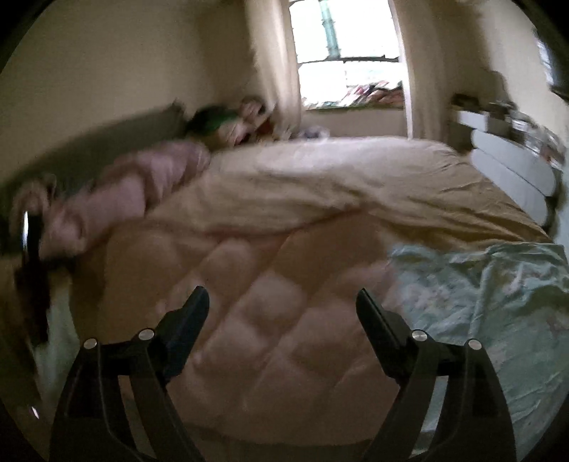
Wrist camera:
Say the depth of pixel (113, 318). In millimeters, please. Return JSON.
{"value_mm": 318}
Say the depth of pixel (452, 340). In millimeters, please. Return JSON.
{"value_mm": 201}
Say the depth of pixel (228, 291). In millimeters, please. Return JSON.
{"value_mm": 358}
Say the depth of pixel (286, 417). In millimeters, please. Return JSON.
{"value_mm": 166}
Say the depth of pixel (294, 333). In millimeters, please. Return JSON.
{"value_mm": 259}
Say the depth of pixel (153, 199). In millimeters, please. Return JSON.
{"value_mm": 891}
